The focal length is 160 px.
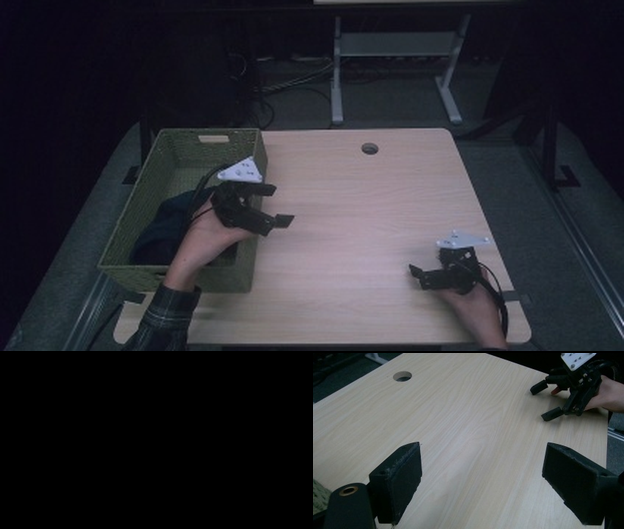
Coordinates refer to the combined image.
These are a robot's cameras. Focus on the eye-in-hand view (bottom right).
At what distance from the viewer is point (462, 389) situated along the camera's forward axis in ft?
1.353

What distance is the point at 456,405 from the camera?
37.7cm

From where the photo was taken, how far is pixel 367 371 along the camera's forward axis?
155.3 centimetres

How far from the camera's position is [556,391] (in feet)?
1.286

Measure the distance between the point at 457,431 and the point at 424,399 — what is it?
12.5 cm

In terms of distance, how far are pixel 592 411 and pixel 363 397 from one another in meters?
0.560

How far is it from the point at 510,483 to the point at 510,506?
38mm

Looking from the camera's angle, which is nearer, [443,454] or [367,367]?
[443,454]

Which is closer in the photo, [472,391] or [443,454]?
[443,454]

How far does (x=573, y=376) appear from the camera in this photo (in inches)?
12.27

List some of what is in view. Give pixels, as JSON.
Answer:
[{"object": "basket", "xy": [318, 495]}]

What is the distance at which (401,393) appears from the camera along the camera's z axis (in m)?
0.391

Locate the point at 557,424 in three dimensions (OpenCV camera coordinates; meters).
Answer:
(0.203, -0.038, 0.364)

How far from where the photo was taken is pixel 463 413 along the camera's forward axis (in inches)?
14.35

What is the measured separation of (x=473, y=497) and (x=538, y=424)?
221mm

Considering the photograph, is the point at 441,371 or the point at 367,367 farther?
the point at 367,367

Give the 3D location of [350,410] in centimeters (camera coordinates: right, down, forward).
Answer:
(-26.1, -6.8, 35.0)

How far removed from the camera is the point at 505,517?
0.246 metres
